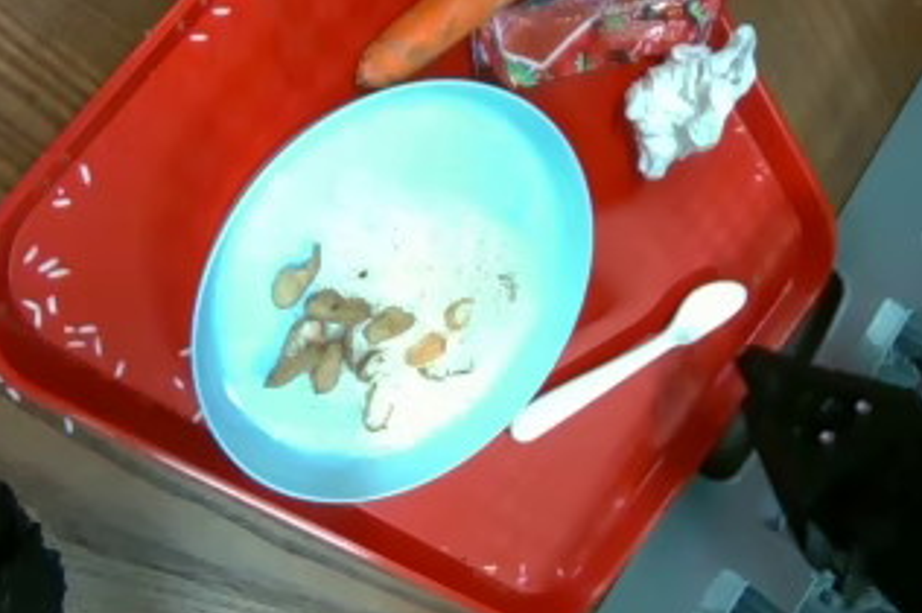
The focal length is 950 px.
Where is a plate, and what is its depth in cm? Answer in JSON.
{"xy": [439, 156], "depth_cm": 38.3}
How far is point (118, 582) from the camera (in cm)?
37.0
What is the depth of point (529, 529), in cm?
51.1
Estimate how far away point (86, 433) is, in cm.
34.0
